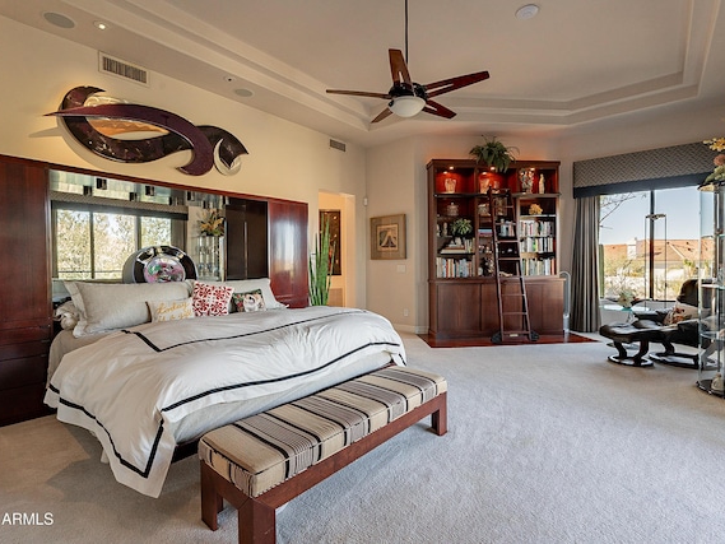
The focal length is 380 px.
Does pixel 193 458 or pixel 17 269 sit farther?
pixel 17 269

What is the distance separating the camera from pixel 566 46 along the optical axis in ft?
13.1

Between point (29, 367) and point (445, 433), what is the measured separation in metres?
3.11

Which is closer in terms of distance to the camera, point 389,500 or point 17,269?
point 389,500

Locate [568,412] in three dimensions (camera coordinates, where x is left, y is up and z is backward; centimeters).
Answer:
(-158, -107, -285)

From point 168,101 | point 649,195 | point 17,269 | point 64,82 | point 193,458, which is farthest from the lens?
point 649,195

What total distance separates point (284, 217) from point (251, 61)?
1772 millimetres

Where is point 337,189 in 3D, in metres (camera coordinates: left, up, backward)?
(0.41, 1.35, -6.14)

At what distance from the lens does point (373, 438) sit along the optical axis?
1.98m

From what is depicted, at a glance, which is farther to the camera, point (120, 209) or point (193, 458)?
point (120, 209)

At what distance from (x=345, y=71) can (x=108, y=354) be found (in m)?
3.97

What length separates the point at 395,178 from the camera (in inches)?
246

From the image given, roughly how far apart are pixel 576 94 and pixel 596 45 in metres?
1.30

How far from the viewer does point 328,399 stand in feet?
6.95

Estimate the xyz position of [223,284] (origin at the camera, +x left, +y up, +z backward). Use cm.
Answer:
(134, -12, -367)

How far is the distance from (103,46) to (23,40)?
0.57 meters

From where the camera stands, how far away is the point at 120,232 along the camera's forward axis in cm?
366

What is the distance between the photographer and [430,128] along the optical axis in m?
5.68

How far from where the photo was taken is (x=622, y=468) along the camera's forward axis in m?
2.08

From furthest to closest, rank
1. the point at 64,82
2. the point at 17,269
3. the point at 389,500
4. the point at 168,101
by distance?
the point at 168,101 > the point at 64,82 > the point at 17,269 > the point at 389,500

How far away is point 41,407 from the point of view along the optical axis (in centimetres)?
293

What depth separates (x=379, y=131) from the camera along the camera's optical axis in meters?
5.78

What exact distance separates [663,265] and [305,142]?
563cm
